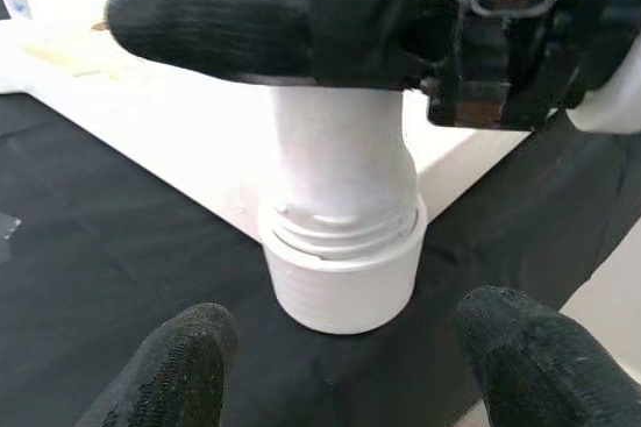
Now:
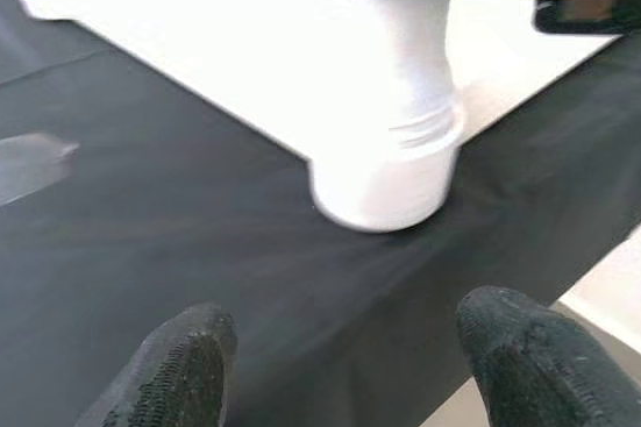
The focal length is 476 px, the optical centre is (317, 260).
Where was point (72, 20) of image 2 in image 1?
[26, 93]
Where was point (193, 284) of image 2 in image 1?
hidden
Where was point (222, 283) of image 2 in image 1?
hidden
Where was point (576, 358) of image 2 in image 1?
on the gripper
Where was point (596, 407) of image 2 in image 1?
on the gripper
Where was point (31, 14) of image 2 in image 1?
out of view
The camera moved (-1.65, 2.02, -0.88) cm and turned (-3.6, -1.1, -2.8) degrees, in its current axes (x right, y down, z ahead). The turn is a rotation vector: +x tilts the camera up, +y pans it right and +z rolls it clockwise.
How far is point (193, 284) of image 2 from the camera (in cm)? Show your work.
Same point in image 1: hidden, so can't triangulate
Estimated depth ≈ 17.8 cm
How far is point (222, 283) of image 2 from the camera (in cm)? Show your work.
Same point in image 1: hidden, so can't triangulate
Estimated depth ≈ 17.8 cm
